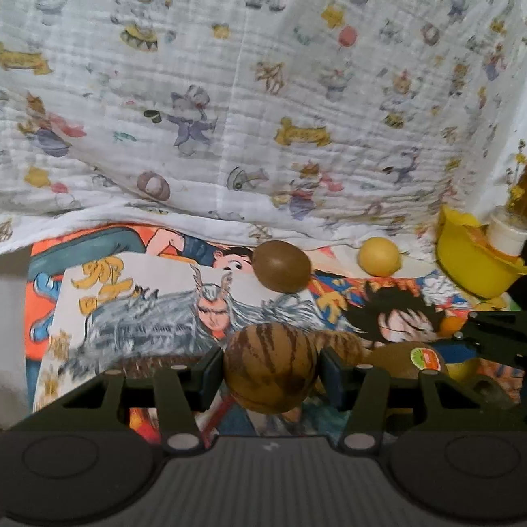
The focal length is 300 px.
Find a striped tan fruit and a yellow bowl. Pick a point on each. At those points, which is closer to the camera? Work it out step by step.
Striped tan fruit: pixel (269, 361), depth ≈ 13.6 cm
Yellow bowl: pixel (483, 273), depth ≈ 42.6 cm
Compare the depths: 13.6 < 42.6
Closer: striped tan fruit
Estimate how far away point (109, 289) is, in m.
0.232
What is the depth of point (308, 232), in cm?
39.8
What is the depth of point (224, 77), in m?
0.234
